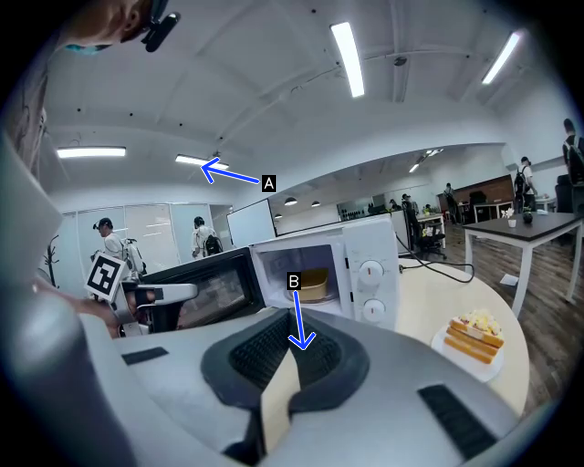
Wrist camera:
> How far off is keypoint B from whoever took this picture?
Roughly 8 cm
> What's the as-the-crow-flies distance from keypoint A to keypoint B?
Roughly 421 cm
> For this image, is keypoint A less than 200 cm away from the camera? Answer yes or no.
No
